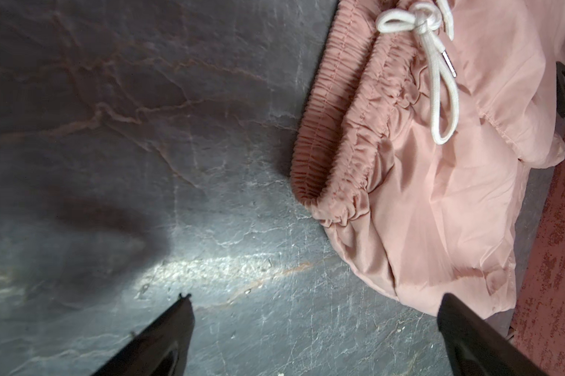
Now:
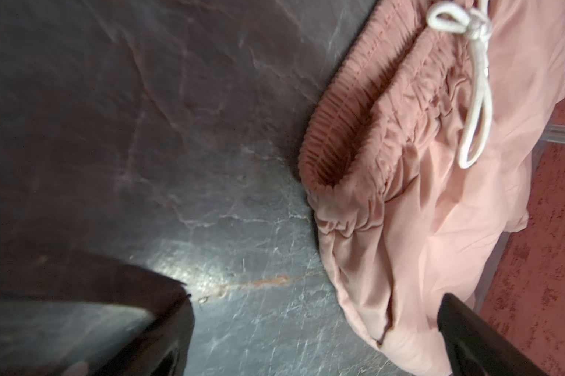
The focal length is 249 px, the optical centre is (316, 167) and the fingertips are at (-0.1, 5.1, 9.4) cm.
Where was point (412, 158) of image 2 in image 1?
[387, 152]
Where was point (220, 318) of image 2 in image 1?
[263, 301]
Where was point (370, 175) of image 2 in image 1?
[347, 179]
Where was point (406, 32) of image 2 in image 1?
[363, 43]
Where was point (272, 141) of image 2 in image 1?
[268, 171]
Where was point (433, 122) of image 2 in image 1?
[404, 112]
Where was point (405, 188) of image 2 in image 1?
[384, 177]
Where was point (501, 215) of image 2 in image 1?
[507, 165]
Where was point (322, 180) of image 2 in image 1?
[313, 190]
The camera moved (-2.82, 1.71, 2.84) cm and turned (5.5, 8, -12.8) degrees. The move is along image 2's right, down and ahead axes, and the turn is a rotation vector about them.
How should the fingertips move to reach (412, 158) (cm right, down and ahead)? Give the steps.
In image 1: (387, 152)
Lens distortion: small
With the camera's turn undone = (387, 152) rotated by (-5.5, -8, 12.8) degrees = (350, 188)
Disparity in x = 350 - 412 = -62 px
Pixels from centre = 350 - 316 = 34 px
Depth = (focal length × move right - pixels from centre × move ahead) / disparity = (249 × (-2.82) - 34 × 2.84) / (-62) = (-702.18 - 96.56) / (-62) = -798.74 / (-62) = 12.9 cm
Right of the camera = (x - centre x) × depth / focal length = (412 - 316) × 12.9 / 249 = 5.0 cm
Down from the camera = (y - centre y) × depth / focal length = (158 - 167) × 12.9 / 249 = -0.5 cm
From the fingertips = (right, down, depth) - fingertips = (5.0, -0.5, 12.9) - (-0.1, 5.1, 9.4) = (5.1, -5.6, 3.5) cm
Between the fingers? no
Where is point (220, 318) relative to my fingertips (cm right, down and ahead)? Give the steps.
In image 1: (263, 301)
Lens distortion: small, but non-square pixels can throw off triangulation
Estimated depth ≈ 11.0 cm
Right of the camera ≈ -4.3 cm
Down from the camera ≈ 6.2 cm
From the fingertips = (right, down, depth) - fingertips = (-4.3, 6.2, 11.0) - (-0.1, 5.1, 9.4) = (-4.2, 1.1, 1.6) cm
Between the fingers? maybe
